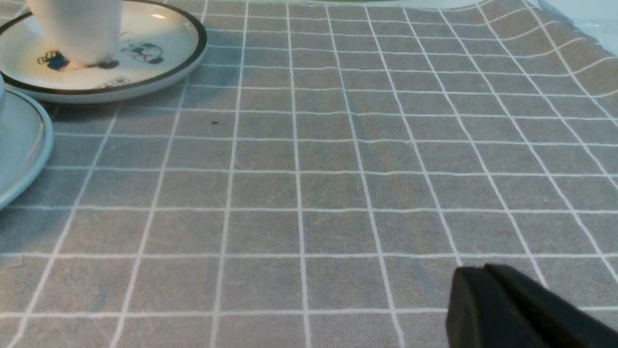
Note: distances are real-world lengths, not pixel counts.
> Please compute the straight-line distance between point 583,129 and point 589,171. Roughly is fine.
6 centimeters
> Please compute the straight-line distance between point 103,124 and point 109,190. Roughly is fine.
8 centimeters
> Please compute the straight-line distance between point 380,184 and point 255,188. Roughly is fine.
9 centimeters
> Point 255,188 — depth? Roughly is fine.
32 centimeters
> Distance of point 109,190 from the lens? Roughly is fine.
31 centimeters
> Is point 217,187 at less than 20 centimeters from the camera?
no
